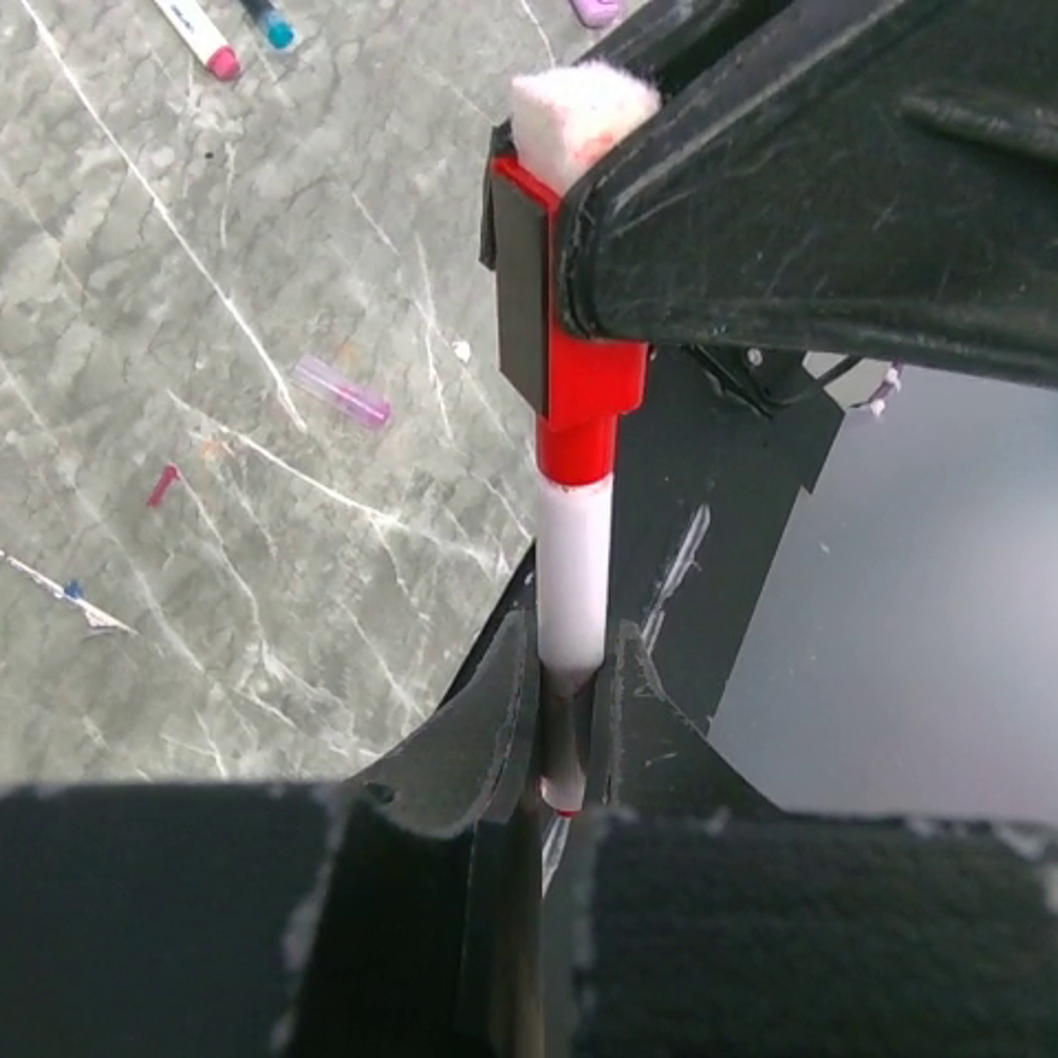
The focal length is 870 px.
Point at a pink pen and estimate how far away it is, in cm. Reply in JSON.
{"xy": [309, 373], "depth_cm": 33.3}
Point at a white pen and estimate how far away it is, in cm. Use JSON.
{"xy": [212, 45], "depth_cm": 33.9}
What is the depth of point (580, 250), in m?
0.071
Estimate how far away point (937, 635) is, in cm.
52.5
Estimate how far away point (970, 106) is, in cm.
7.9
